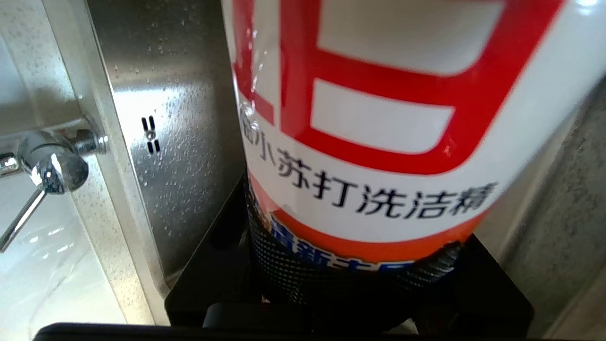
What's the depth of the spot at pixel (127, 122) in this frame, in metres? Number only. 0.363
Please verify whether the lens is less than 0.2 m from the spot at pixel (105, 16). (Y/N) N
What's the as-the-crow-flies distance from the spot at pixel (148, 169) to the spot at pixel (105, 16), in metres? Number only. 0.179
Find the distance between the spot at pixel (75, 108) and the camera. Give it in metres. Number only. 0.360
For this image, determine the depth of the spot at pixel (182, 151). Give it in metres. Number only. 0.431
